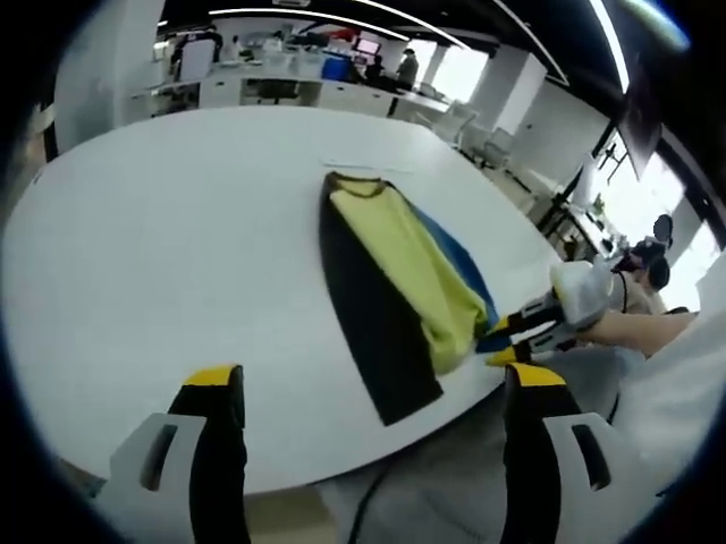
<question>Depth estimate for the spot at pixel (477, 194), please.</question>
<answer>73.5 cm</answer>
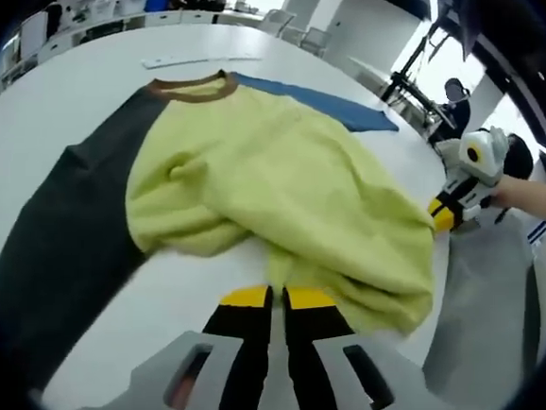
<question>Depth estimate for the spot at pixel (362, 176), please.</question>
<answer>19.2 cm</answer>
